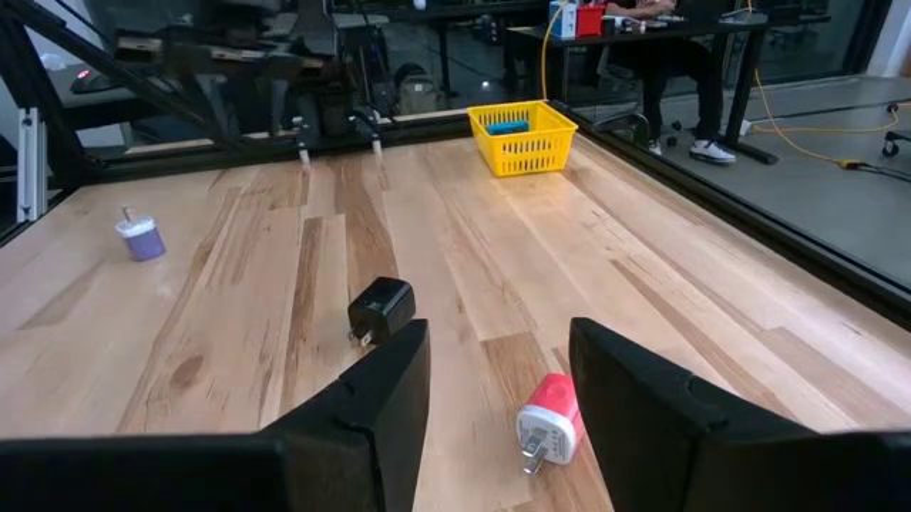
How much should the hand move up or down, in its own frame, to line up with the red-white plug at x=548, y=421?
It's 9.5 centimetres down in the gripper's frame.
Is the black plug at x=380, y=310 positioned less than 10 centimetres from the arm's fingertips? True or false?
False.
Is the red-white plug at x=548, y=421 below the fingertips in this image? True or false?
True.
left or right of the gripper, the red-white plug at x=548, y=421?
The answer is right.
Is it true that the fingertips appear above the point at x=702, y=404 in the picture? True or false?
True.
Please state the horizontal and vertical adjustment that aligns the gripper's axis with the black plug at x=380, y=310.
Shift 6.5 centimetres left and 8.6 centimetres down.
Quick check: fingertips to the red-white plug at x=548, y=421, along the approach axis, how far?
The red-white plug at x=548, y=421: 8.3 centimetres.
